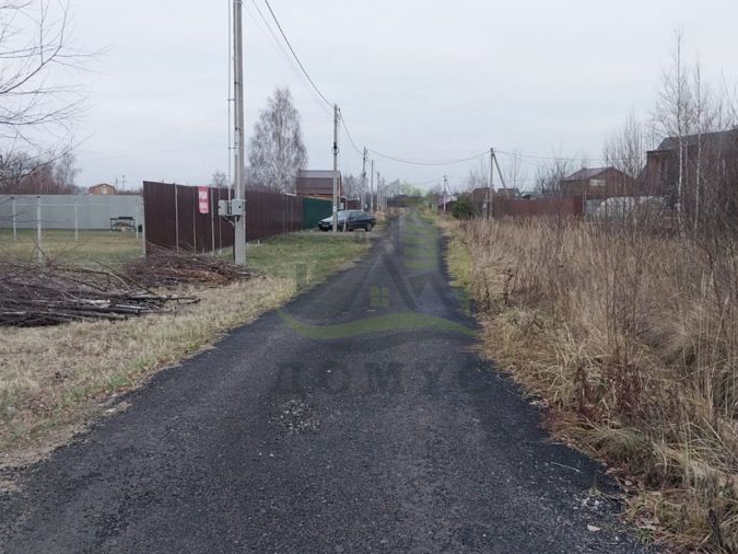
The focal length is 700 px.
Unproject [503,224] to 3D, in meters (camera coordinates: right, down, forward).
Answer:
(4.54, -1.75, 23.46)

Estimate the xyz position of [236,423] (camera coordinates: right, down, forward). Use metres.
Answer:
(-1.03, 1.14, 5.45)

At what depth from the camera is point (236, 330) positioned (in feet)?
31.5

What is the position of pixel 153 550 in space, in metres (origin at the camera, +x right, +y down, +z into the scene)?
(-1.06, 1.34, 3.45)

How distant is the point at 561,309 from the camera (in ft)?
28.3

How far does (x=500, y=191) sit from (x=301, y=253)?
2073cm

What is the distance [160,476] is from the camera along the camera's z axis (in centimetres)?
437

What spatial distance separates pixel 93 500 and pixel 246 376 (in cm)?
298

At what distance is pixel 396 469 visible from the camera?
14.8 feet

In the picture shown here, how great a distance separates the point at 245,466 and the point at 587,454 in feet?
7.76

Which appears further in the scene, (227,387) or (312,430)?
(227,387)

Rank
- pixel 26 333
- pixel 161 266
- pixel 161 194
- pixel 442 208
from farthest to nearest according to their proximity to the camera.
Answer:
pixel 442 208
pixel 161 194
pixel 161 266
pixel 26 333

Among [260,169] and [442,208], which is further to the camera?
[442,208]

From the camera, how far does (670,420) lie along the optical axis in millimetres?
4757

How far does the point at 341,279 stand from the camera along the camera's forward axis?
1670 cm

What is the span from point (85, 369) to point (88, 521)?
3574mm

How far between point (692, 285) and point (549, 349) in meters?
1.63

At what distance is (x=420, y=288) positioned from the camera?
1460cm

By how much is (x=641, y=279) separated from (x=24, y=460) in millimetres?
6236

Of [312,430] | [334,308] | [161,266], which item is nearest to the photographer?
[312,430]

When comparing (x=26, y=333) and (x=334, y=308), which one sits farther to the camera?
(x=334, y=308)

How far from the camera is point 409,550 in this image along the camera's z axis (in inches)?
136

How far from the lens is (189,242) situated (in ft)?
64.9
